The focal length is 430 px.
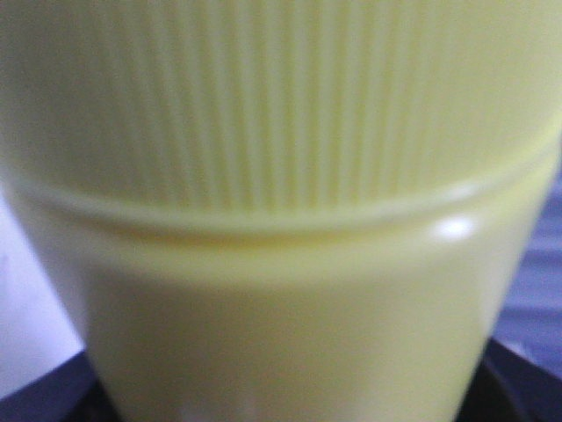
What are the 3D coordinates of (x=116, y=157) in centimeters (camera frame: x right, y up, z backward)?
(-1.8, 0.5, -4.9)

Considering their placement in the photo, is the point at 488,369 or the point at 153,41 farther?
the point at 488,369

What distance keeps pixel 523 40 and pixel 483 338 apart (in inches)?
1.68

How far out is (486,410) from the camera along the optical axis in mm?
62

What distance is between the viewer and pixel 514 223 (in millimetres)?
69

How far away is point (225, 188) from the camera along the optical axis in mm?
50

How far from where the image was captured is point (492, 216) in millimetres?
63

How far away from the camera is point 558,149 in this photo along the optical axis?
0.063m

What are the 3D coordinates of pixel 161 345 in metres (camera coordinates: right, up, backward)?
(-0.015, -0.018, -0.055)

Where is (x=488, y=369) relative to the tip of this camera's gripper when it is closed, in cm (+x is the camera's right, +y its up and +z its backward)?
(2.7, 0.8, 5.3)

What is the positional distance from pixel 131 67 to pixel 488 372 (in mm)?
62

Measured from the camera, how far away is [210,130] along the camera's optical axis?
0.153 feet

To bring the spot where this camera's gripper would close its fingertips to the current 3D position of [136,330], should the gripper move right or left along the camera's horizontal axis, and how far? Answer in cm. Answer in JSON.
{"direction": "left", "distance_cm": 2.1}

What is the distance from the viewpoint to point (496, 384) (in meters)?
0.062

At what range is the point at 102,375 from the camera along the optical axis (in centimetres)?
6.5

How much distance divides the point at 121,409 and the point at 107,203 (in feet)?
0.106

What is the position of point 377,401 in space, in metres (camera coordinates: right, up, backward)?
(0.014, -0.028, -0.061)

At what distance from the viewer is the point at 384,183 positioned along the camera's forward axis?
0.170 ft

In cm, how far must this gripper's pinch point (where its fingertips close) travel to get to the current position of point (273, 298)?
6.9
